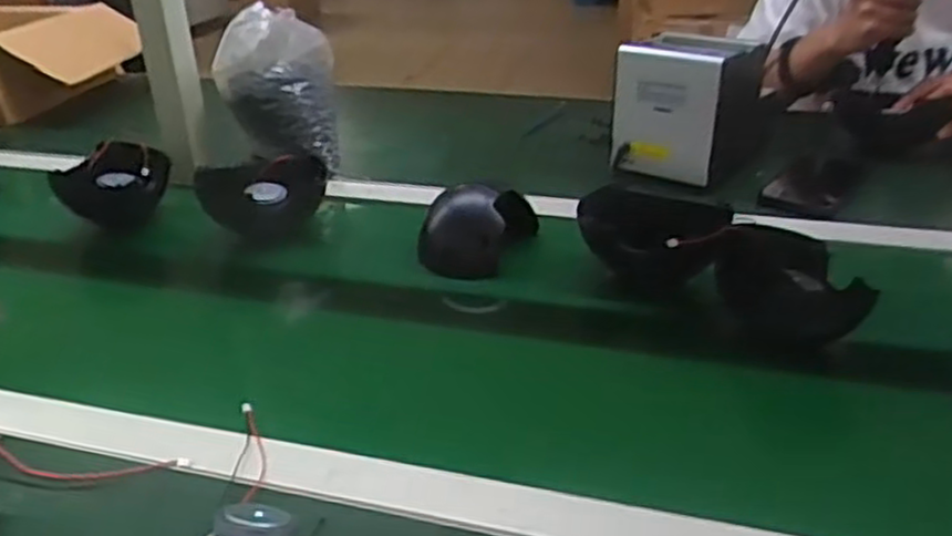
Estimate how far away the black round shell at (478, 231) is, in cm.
80.3
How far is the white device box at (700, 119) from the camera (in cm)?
93.6
